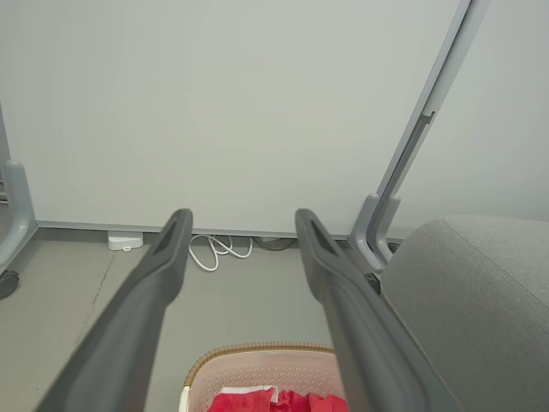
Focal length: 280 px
**Question:** Am I right that the spot at (524, 83) is closer to the camera than the spot at (251, 377), or not? Return a boolean.
**Answer:** False

**Question:** Give me the depth of the spot at (372, 232). Reply in plain English.
**Answer:** From the lens, the spot at (372, 232) is about 97.4 centimetres away.

**Question:** What's the camera depth reading for the spot at (139, 74)? Reply in plain English.
**Answer:** In this image, the depth of the spot at (139, 74) is roughly 55.8 centimetres.

**Question:** Check the photo: how much farther is the spot at (363, 235) than the spot at (467, 74)? Reply in plain English.
**Answer:** Compared with the spot at (467, 74), the spot at (363, 235) is farther from the lens by 21.4 centimetres.

**Question:** Depth estimate for the spot at (518, 273), please. Reply in plain English.
**Answer:** The spot at (518, 273) is at a depth of 46.1 centimetres.

**Question:** Between the spot at (139, 74) and the spot at (467, 74), what's the distance? Reply in plain English.
**Answer:** Taking depth into account, the spot at (139, 74) and the spot at (467, 74) are 80.4 centimetres apart.

